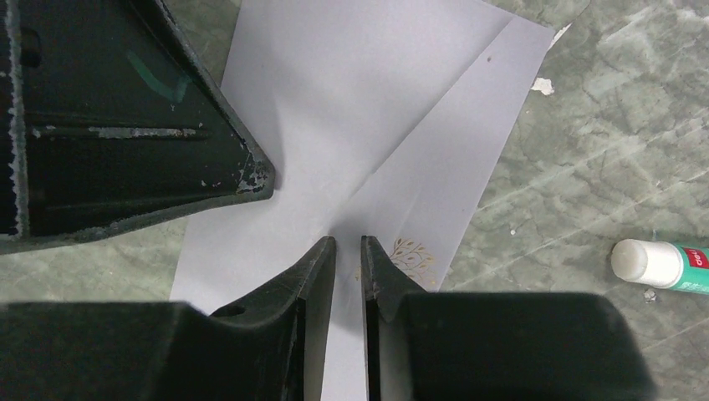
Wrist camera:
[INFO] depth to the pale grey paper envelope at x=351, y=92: 13.7 cm.
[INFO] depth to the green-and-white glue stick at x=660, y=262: 14.3 cm.
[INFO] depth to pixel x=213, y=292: 15.8 cm.
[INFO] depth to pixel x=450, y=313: 3.3 cm.
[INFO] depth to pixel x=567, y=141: 14.6 cm.
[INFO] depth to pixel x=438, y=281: 16.0 cm.
